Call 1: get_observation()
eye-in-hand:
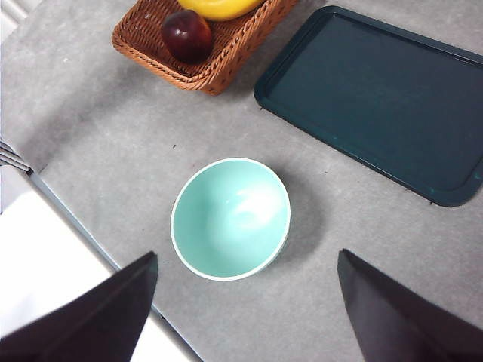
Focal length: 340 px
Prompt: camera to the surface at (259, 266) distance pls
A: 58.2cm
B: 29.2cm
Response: B

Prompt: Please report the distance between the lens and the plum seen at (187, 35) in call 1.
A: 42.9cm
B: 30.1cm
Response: A

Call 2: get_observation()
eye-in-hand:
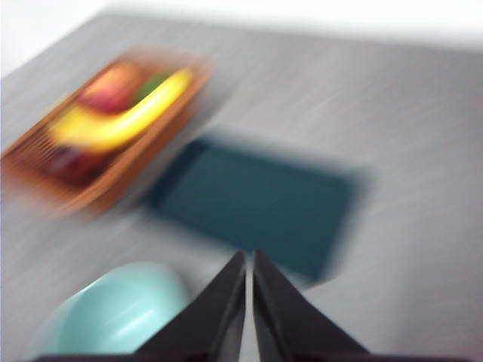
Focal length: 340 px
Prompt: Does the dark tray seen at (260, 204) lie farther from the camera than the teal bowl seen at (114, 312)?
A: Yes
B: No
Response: A

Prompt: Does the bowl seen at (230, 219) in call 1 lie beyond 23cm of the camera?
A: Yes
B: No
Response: A

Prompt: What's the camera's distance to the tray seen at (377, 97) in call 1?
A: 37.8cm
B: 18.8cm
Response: A

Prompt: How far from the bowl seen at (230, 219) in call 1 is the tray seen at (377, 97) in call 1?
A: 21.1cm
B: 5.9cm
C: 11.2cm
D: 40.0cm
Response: A

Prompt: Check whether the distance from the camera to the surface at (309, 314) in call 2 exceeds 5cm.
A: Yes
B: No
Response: A

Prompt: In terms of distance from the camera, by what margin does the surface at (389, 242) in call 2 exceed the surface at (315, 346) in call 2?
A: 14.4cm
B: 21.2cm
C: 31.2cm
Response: C

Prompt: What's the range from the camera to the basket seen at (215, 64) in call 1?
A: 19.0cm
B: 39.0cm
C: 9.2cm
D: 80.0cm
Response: B

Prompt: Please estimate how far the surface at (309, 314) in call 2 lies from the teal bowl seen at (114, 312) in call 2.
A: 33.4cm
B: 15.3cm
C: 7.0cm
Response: A

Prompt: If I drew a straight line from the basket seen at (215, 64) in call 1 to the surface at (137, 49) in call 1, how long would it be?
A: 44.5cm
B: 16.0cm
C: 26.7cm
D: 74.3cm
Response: B

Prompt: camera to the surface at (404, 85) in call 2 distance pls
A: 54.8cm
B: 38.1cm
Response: A

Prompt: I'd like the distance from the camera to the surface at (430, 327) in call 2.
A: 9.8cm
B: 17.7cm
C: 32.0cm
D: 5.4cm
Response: C

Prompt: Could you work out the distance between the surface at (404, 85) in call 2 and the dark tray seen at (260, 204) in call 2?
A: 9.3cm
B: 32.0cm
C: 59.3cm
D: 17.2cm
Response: B

